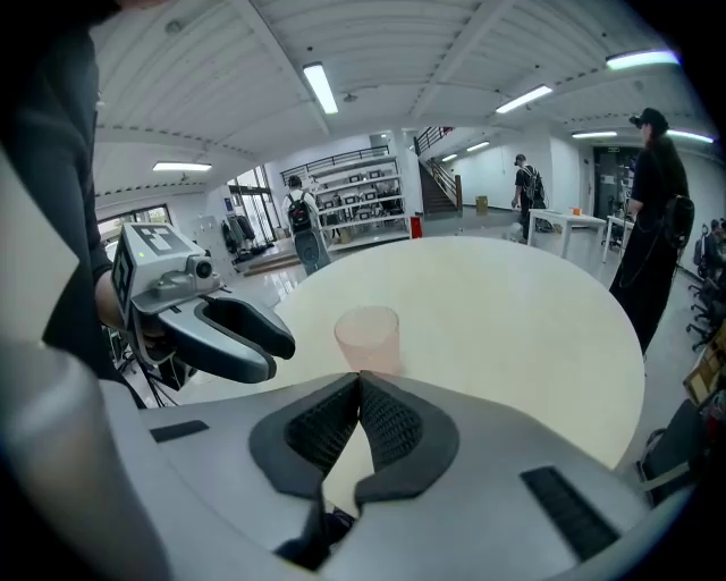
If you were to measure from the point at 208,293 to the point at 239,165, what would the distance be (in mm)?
5134

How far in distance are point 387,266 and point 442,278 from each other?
0.225m

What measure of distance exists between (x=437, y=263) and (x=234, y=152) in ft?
15.128

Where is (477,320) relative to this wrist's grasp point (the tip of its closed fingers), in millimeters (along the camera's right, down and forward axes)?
(244, 17, 198)

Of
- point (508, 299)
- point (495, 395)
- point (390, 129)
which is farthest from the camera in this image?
point (390, 129)

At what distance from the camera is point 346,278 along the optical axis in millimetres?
616

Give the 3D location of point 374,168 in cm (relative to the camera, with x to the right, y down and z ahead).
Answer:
(33.4, -256.0, 330.5)

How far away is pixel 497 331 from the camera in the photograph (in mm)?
263

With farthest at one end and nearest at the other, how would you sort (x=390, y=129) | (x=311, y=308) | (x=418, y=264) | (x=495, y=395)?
1. (x=390, y=129)
2. (x=418, y=264)
3. (x=311, y=308)
4. (x=495, y=395)

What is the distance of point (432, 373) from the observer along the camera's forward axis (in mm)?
230

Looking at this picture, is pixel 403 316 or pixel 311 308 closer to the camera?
pixel 403 316

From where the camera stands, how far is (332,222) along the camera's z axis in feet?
12.840

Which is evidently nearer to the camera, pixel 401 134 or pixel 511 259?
pixel 511 259

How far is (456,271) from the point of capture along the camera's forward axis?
0.504m

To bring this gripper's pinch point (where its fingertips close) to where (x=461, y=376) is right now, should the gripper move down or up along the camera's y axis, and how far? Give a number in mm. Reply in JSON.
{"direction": "down", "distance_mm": 79}

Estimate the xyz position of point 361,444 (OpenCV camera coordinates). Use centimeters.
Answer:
(0.2, 18.7, 16.0)

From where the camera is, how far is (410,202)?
3.730 meters

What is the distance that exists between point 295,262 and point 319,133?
3134 millimetres

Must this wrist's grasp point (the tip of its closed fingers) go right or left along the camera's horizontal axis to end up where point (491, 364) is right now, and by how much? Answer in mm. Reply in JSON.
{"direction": "right", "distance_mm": 210}

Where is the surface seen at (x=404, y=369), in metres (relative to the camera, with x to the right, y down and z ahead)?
(0.070, 0.130, 0.247)

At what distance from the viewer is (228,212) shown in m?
4.434

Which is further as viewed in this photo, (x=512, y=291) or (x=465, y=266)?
(x=465, y=266)

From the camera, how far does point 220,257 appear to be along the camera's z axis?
3861mm

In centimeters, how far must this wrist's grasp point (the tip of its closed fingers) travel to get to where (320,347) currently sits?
24.2

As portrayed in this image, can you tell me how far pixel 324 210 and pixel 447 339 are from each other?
389.0 cm

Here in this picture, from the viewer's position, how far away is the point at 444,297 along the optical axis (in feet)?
1.301

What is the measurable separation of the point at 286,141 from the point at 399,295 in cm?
468.9
